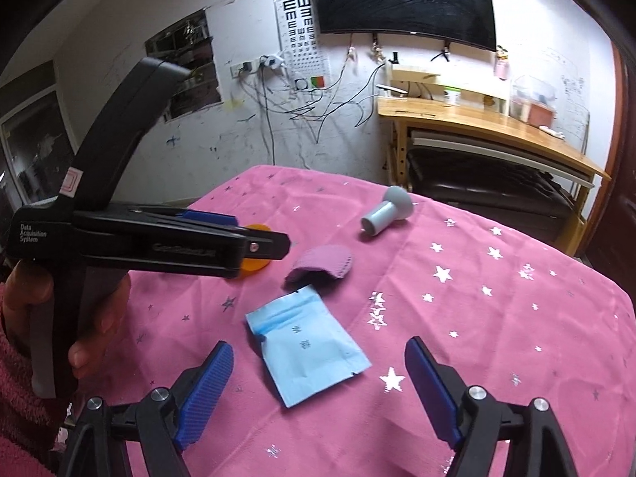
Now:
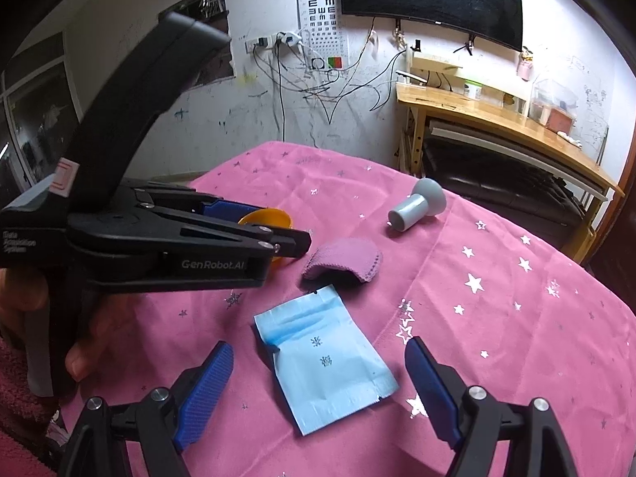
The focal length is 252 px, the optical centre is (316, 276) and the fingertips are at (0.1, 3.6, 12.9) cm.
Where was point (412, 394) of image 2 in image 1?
[385, 372]
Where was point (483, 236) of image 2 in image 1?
[453, 232]
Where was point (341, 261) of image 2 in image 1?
[318, 263]
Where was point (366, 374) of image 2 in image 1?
[341, 353]
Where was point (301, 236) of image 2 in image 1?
[279, 238]
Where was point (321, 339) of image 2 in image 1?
[300, 327]
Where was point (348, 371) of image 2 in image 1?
[324, 352]
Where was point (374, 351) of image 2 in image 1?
[348, 335]
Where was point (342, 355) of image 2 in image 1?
[319, 339]
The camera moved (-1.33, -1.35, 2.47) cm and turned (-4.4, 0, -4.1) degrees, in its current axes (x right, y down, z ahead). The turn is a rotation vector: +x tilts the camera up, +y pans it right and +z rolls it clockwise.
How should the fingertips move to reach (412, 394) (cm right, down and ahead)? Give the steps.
Same point in image 1: (385, 372)
Lens distortion: too large to triangulate
Depth ~ 11.1 cm
Right of the camera ~ 4.8 cm
Down from the camera ~ 6.0 cm
From the fingertips = (right, down, depth) - fingertips = (4.8, 6.0, 11.1) - (0.1, 3.6, 12.9) = (4.7, 2.4, -1.8) cm
Is that point where the fingertips would close? maybe
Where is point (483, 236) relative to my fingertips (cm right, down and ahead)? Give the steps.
Same point in image 1: (453, 232)
Lens distortion: too large to triangulate
Depth ~ 17.9 cm
Right of the camera ~ 14.3 cm
Down from the camera ~ -3.5 cm
From the fingertips = (right, down, depth) - fingertips = (14.3, -3.5, 17.9) - (0.1, 3.6, 12.9) = (14.2, -7.1, 5.0) cm
Is that point where the fingertips would close? no
